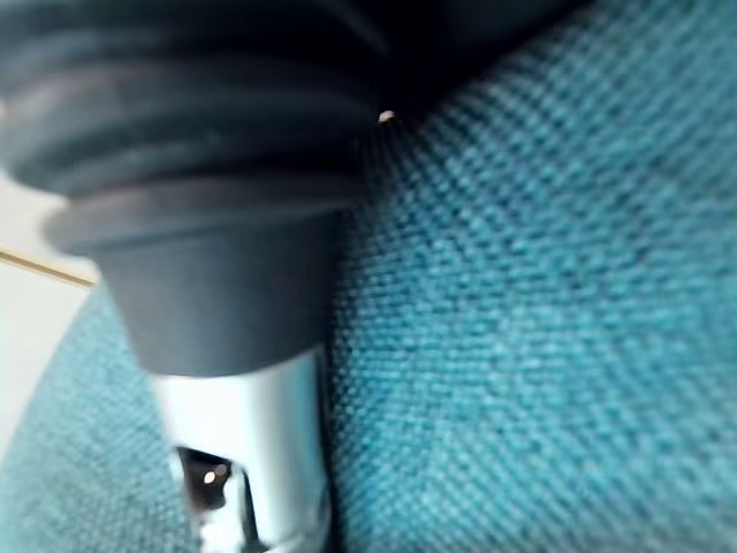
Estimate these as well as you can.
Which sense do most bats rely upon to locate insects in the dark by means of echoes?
They rely upon hearing, as they listen for the echoes of their own calls.
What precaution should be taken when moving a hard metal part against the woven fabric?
Avoid snagging the threads.
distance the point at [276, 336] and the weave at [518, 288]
~4.1 cm
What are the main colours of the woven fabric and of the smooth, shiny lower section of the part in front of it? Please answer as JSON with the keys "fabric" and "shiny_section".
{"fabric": "teal", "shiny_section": "silver"}
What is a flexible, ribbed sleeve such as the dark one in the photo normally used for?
It normally covers a moving part and protects it from dust and dirt while allowing it to flex.
